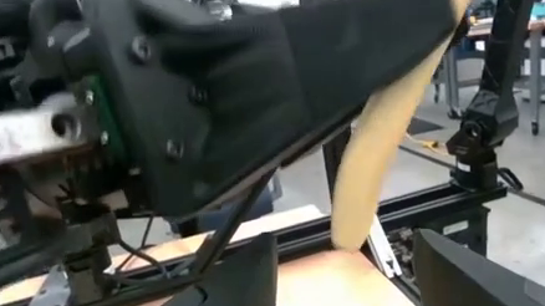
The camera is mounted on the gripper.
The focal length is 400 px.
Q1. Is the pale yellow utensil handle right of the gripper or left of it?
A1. Right.

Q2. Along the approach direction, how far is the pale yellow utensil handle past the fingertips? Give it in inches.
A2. Around 0.3 in.

